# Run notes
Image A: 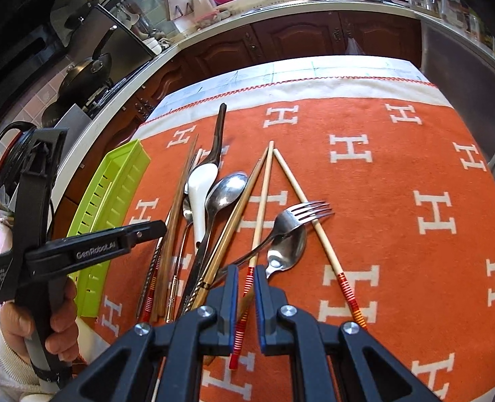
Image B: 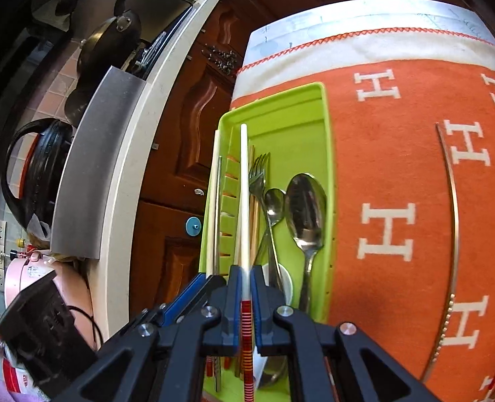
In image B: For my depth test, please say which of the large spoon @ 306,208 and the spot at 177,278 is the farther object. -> spot at 177,278
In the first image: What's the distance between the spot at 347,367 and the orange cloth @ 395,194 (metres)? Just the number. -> 0.162
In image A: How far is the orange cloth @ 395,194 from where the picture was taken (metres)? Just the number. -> 0.155
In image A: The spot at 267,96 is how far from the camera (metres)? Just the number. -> 0.307
